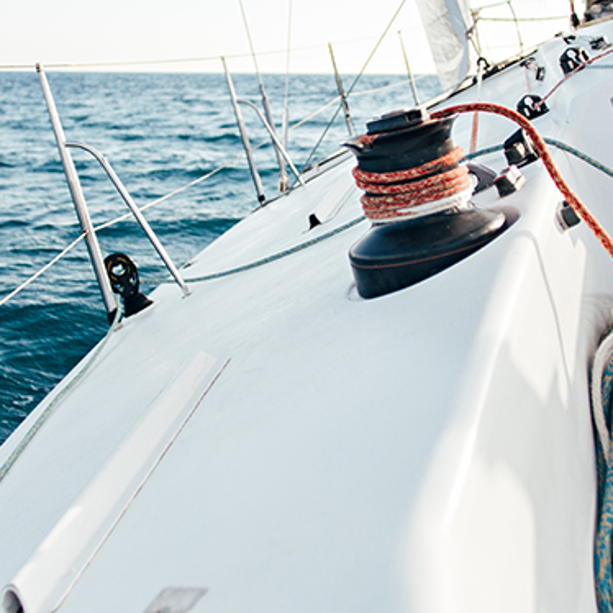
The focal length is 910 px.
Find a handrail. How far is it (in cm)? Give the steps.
Position in the image: (79, 199)
Opposite edges: (36, 64), (112, 320)
Apparent span = sqrt((112 - 36)^2 + (320 - 64)^2) = 267 px
Actual span ≈ 49.0 cm
Distance = focal length * actual span / apparent span = 910 * 49.0 / 267 = 167.0 cm
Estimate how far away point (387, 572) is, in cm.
69.5
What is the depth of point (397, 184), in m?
1.07
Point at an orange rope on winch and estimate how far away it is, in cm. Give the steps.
Position in the image: (412, 186)
Opposite edges: (361, 200), (467, 172)
Apparent span = sqrt((467 - 361)^2 + (200 - 172)^2) = 110 px
Actual span ≈ 13.1 cm
Distance = focal length * actual span / apparent span = 910 * 13.1 / 110 = 108.4 cm
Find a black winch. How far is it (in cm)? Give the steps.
Position in the image: (415, 204)
Opposite edges: (413, 108), (415, 282)
Apparent span = sqrt((415 - 413)^2 + (282 - 108)^2) = 174 px
Actual span ≈ 20.9 cm
Distance = focal length * actual span / apparent span = 910 * 20.9 / 174 = 109.3 cm
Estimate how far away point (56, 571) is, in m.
0.88
